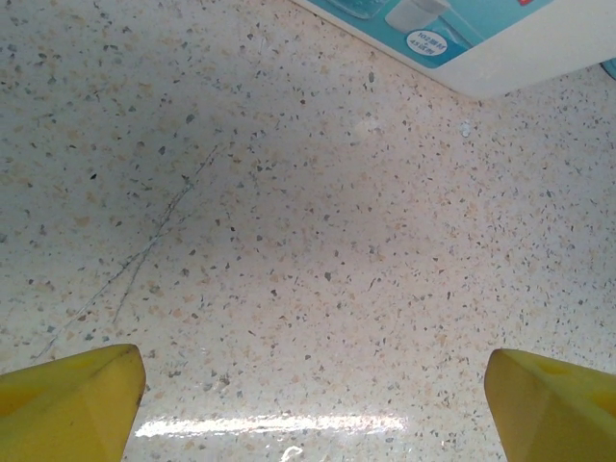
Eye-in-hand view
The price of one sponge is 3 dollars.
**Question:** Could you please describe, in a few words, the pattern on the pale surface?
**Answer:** Small scattered multicoloured speckles

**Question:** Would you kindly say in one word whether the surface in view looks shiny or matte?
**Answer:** Shiny

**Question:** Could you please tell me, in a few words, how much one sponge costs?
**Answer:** 3 dollars

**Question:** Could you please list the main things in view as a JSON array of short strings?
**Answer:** ["speckled surface", "blue and white package", "two yellow gripper fingers"]

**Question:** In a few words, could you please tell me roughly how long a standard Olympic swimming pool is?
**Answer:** 50 metres

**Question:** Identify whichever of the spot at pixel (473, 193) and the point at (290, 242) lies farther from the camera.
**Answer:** The spot at pixel (473, 193)

